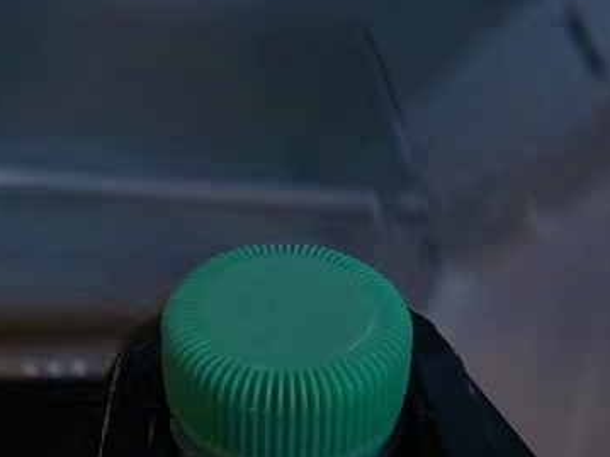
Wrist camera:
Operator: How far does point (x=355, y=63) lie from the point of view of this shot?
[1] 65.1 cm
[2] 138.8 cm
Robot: 1
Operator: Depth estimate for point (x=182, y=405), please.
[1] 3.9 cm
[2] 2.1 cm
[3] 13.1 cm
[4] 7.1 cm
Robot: 4
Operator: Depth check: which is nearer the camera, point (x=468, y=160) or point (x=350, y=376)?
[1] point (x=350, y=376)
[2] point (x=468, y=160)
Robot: 1
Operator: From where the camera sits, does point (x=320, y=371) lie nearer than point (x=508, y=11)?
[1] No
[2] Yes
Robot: 2
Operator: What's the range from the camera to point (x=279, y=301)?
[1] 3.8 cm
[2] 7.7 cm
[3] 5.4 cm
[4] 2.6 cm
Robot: 2
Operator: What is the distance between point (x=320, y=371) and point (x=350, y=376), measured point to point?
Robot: 0.3 cm.
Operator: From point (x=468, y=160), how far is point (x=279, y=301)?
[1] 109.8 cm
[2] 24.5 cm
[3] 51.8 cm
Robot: 3
